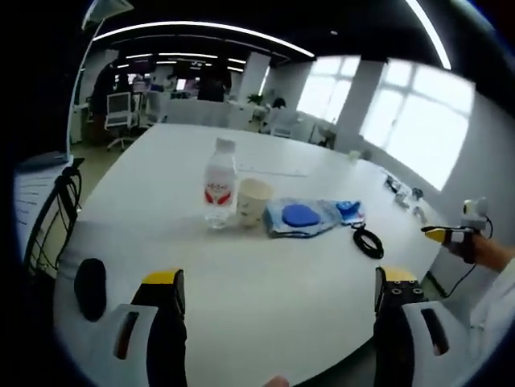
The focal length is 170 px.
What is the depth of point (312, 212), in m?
0.455
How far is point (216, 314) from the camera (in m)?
0.189
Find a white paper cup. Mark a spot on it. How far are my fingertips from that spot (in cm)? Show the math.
Where the fingertips would meet: pixel (270, 264), depth ~ 12.4 cm
White paper cup: pixel (254, 193), depth ~ 33.7 cm
Ahead = object depth - fingertip depth = 33.7 - 12.4 = 21.3 cm
Right of the fingertips ~ -3.5 cm
Down from the fingertips ~ -6.0 cm
Straight-line distance = sqrt(ahead**2 + right**2 + down**2) = sqrt(21.3**2 + (-3.5)**2 + (-6.0)**2) = 22.4 cm
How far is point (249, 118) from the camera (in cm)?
269.2
